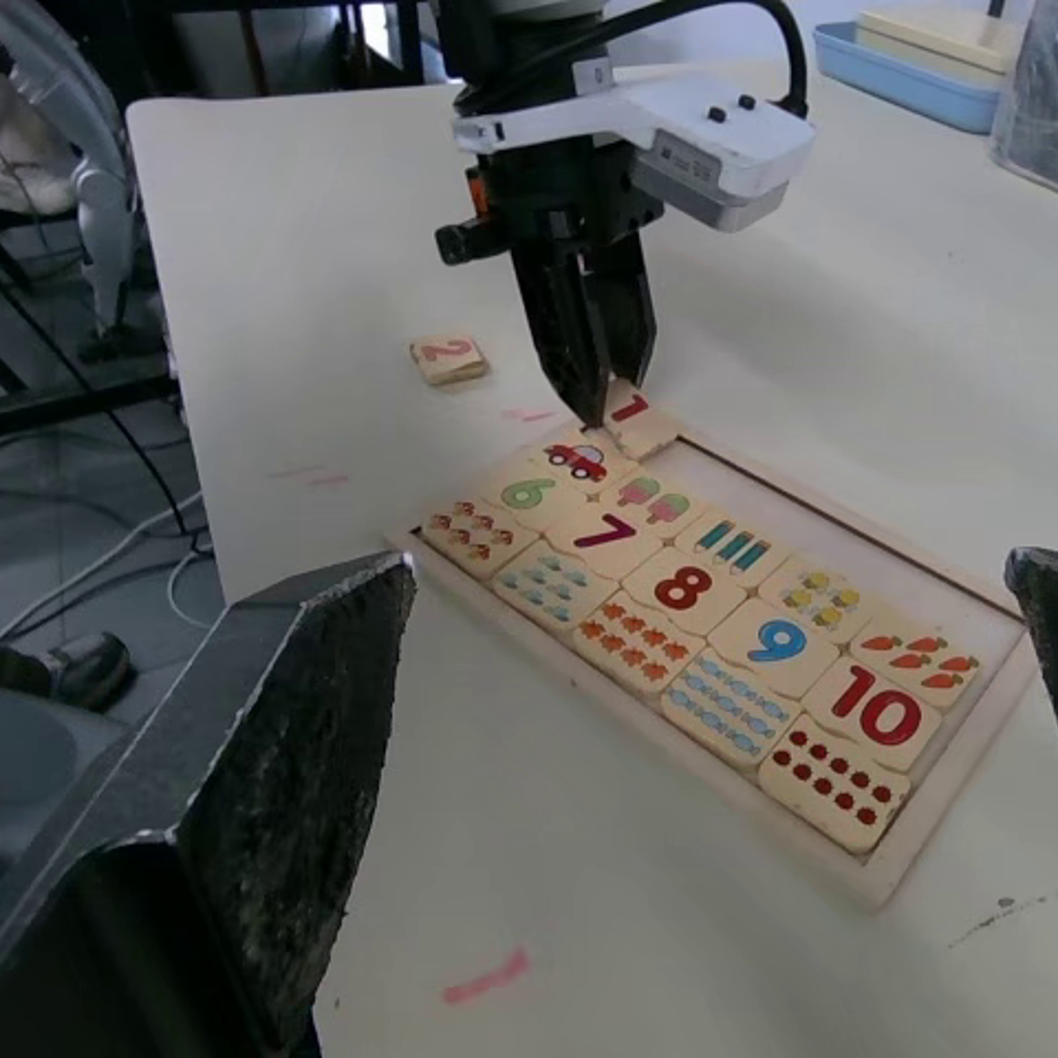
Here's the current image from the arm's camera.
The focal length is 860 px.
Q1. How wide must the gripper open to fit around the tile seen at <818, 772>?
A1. 3.6 cm

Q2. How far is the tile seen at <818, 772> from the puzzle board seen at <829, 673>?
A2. 3.6 cm

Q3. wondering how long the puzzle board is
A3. 19.4 cm

